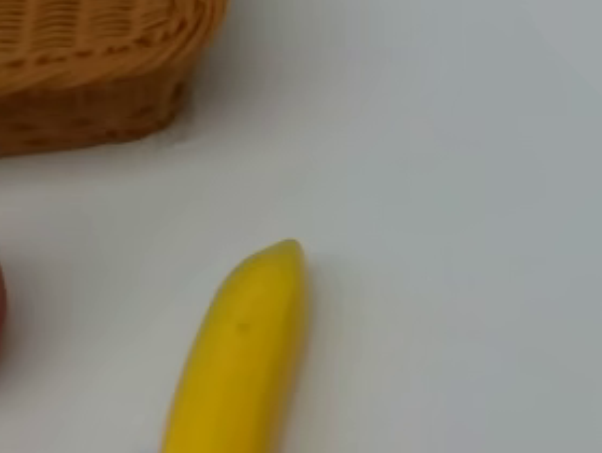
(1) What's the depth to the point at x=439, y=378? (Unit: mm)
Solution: 440
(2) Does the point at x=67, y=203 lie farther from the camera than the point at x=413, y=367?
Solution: yes
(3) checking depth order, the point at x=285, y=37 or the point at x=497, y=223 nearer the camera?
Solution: point at x=497, y=223
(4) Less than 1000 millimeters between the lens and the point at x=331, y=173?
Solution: yes
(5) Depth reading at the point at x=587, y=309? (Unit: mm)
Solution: 451
